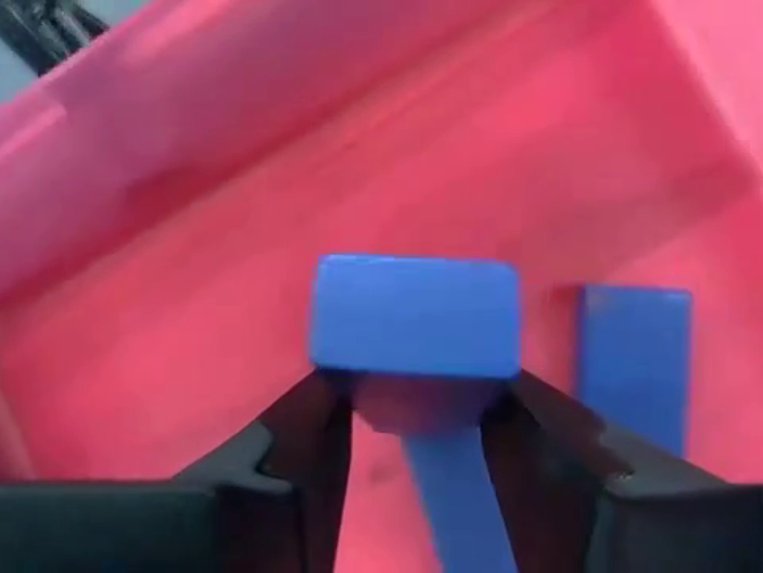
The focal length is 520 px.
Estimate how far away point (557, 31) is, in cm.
13.5
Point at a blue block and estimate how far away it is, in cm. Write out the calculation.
Location: (635, 319)
Edge pixels: (579, 368), (688, 373)
Apparent size = √((688 - 579)² + (373 - 368)²) = 109 px
Physical size ≈ 2.6 cm
Distance from the camera = focal length × physical size / apparent size = 520 × 2.6 / 109 = 12.4 cm
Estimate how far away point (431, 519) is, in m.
0.141
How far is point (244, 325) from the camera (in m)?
0.154
